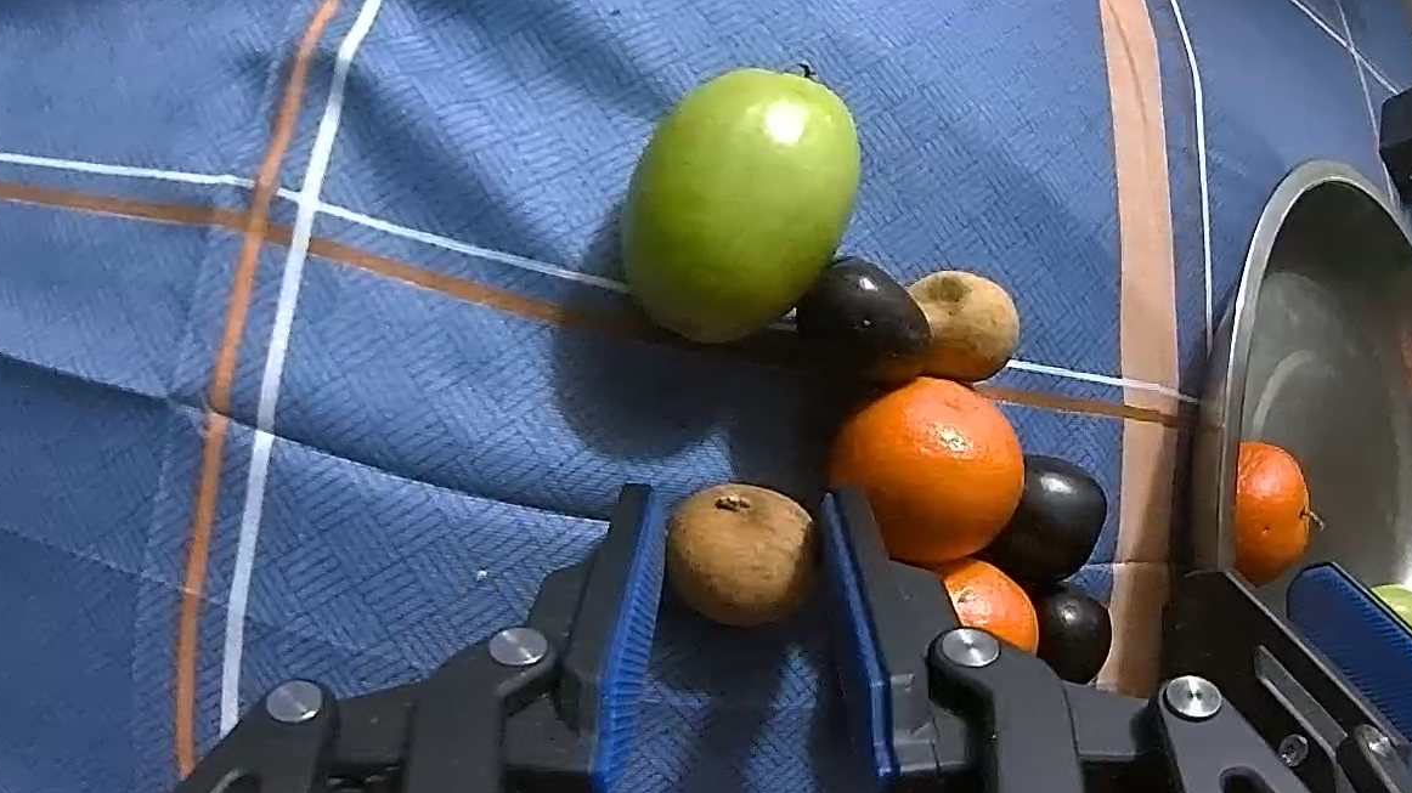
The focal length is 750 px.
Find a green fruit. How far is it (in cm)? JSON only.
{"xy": [744, 186], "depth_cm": 12.0}
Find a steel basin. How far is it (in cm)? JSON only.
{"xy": [1331, 351], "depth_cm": 22.3}
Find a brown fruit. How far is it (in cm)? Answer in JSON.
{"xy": [736, 543], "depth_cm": 11.9}
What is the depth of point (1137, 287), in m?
0.184
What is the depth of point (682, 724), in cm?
12.7
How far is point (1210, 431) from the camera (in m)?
0.157
